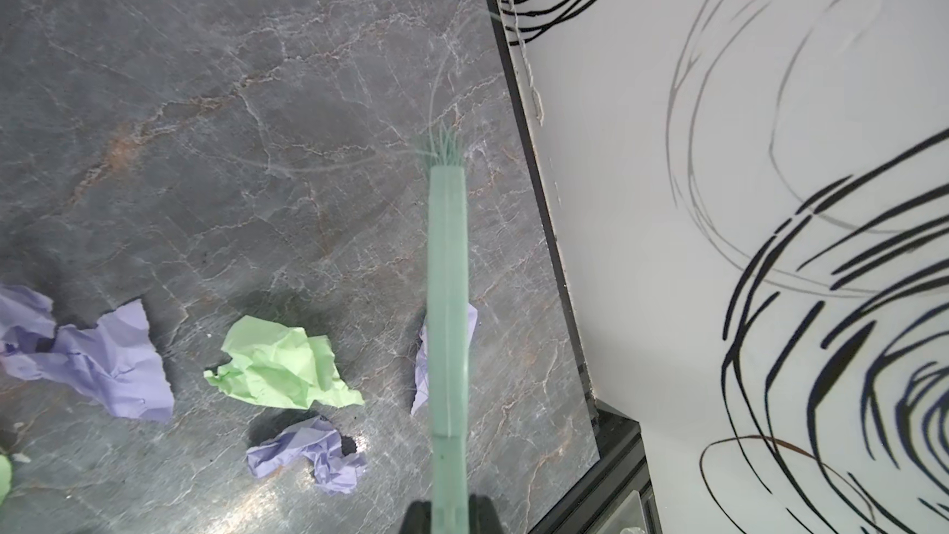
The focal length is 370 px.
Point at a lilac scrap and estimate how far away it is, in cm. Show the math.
Location: (309, 438)
Opposite edges: (264, 442), (366, 463)
Size in the image = sqrt((366 - 264)^2 + (463 - 442)^2) = 104 px
Real size: about 5.7 cm
Distance = focal length * real size / size in the image = 370 * 5.7 / 104 = 20.3 cm
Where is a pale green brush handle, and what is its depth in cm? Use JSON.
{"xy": [447, 504], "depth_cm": 7.7}
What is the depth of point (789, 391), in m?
0.27
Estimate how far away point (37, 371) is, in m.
0.16
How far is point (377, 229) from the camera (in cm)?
23.8
